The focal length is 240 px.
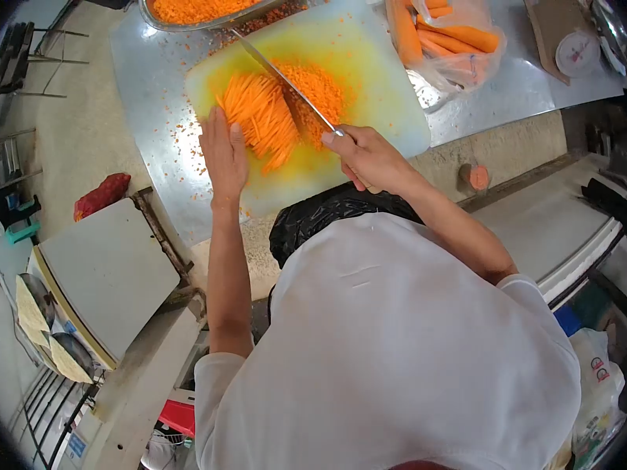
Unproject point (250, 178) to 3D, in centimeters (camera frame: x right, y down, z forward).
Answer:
(-11.9, -10.6, 43.4)

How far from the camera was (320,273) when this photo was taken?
0.951 ft

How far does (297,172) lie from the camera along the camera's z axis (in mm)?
428

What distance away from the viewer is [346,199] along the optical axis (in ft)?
1.320

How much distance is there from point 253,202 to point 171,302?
1202 millimetres

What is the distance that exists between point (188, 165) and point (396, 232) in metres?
0.438

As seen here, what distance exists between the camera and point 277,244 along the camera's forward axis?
19.99 inches

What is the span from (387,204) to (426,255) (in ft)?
0.497

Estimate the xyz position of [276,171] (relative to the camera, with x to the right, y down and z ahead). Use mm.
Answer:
(-69, -117, 428)

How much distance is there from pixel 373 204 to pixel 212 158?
0.924 ft

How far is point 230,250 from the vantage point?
366 mm

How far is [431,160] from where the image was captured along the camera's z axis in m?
1.228

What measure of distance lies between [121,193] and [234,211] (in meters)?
1.402

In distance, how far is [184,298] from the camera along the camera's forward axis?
1.396 metres

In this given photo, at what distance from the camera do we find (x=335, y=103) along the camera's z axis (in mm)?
368

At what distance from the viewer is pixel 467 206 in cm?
124.7

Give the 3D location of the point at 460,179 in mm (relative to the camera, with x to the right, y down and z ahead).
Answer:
(898, -330, 1240)
